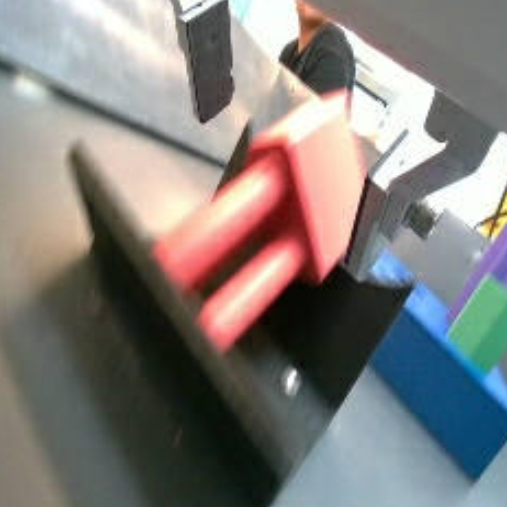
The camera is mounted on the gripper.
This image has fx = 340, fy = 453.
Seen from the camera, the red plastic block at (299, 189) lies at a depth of 142 mm.
